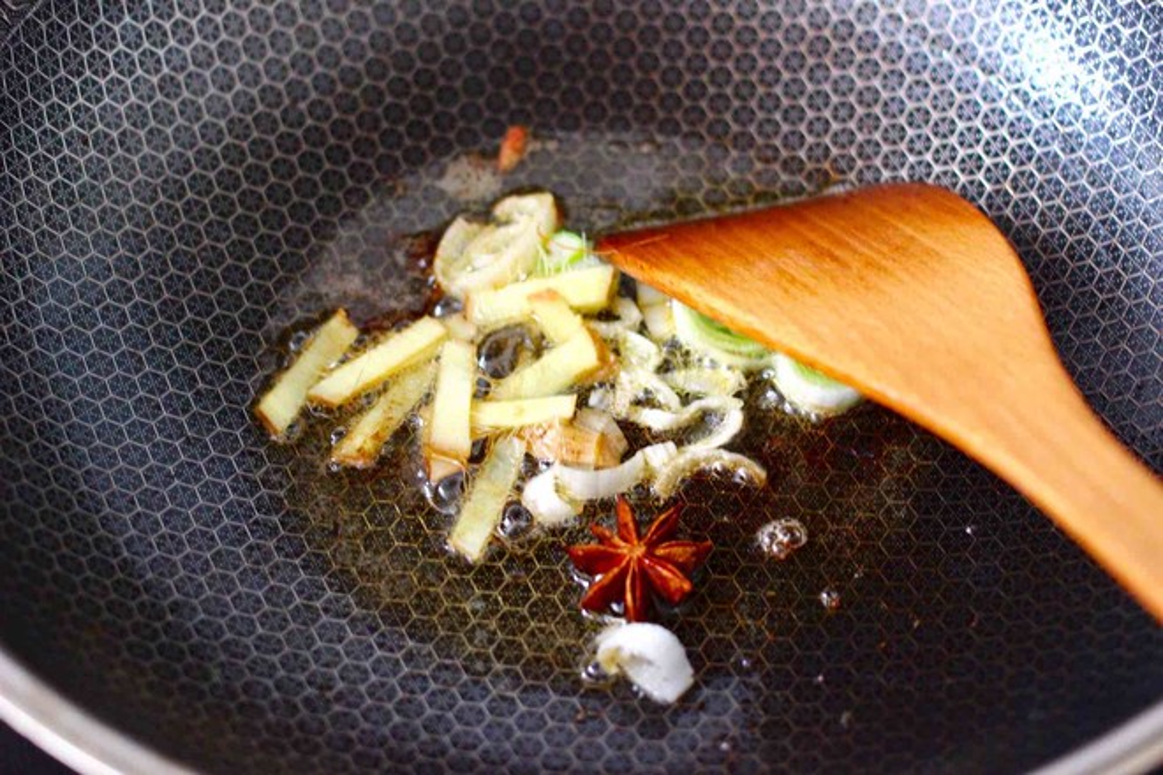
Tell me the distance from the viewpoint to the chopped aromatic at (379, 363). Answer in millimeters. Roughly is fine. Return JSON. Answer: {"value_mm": 357}
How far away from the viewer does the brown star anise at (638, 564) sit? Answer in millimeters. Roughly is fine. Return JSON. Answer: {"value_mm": 328}
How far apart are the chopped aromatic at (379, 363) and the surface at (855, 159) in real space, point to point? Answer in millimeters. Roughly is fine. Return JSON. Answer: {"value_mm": 122}
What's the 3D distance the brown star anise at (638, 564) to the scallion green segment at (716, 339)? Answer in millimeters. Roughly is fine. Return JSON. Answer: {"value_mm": 58}
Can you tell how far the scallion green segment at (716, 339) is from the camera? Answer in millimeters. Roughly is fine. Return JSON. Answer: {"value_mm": 360}
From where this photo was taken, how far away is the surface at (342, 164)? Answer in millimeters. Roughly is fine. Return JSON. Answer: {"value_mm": 392}
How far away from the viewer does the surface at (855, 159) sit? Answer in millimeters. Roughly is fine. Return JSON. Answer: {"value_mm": 393}
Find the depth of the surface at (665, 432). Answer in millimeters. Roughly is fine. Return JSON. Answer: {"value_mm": 355}
